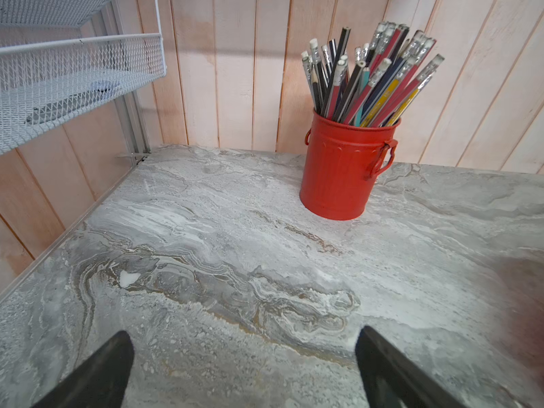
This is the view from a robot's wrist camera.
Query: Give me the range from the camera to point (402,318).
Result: 8.6 inches.
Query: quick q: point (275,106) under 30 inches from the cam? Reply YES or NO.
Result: YES.
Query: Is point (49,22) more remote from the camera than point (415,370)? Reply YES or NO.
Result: YES.
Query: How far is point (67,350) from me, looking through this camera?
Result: It's 6.3 inches away.
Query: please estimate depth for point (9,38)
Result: Approximately 8.2 inches.
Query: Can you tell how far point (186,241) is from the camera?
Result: 10.2 inches from the camera.
